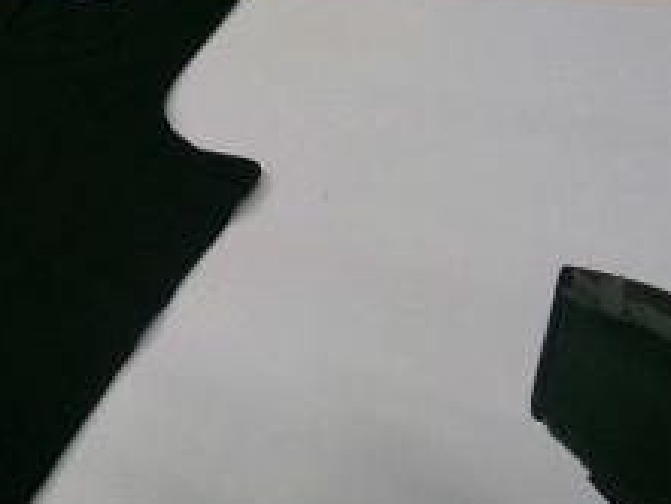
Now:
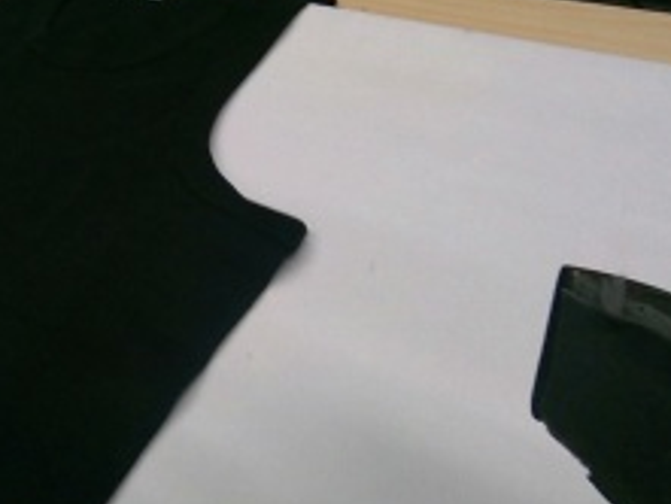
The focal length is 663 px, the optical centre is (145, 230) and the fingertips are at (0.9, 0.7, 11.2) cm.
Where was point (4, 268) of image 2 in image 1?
out of view
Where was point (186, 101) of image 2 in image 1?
[141, 75]
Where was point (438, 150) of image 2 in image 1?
[386, 88]
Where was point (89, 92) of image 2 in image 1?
[46, 79]
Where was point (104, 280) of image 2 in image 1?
[67, 236]
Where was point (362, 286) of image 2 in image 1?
[319, 212]
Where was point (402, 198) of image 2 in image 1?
[353, 132]
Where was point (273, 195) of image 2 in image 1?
[227, 142]
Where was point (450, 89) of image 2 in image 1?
[395, 37]
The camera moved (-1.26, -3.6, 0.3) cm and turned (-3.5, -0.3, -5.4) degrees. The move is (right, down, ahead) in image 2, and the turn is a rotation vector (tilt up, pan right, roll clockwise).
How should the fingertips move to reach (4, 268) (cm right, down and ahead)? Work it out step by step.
Same point in image 1: out of view, so can't triangulate
Depth by eye ~ 26.8 cm
Right of the camera = (x - centre x) * depth / focal length = (4 - 145) * 26.8 / 663 = -5.7 cm
Down from the camera = (y - centre y) * depth / focal length = (268 - 230) * 26.8 / 663 = 1.5 cm
From the fingertips = (right, down, depth) - fingertips = (-5.7, 1.5, 26.8) - (0.9, 0.7, 11.2) = (-6.6, 0.8, 15.6) cm
Between the fingers? no
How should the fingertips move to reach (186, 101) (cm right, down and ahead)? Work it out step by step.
Same point in image 1: (141, 75)
Lens distortion: small
With the camera's turn undone = (141, 75) rotated by (3.5, 0.3, 5.4) degrees = (161, 32)
Disparity in y = 32 - 101 = -69 px
Pixels from centre = 32 - 230 = -198 px
Depth = (focal length * move down - pixels from centre * move ahead) / disparity = (663 * (-3.6) - (-198) * 0.3) / (-69) = (-2386.8 - (-59.4)) / (-69) = -2327.4 / (-69) = 33.7 cm
Right of the camera = (x - centre x) * depth / focal length = (186 - 145) * 33.7 / 663 = 2.1 cm
Down from the camera = (y - centre y) * depth / focal length = (101 - 230) * 33.7 / 663 = -6.6 cm
From the fingertips = (right, down, depth) - fingertips = (2.1, -6.6, 33.7) - (0.9, 0.7, 11.2) = (1.2, -7.3, 22.5) cm
Between the fingers? no
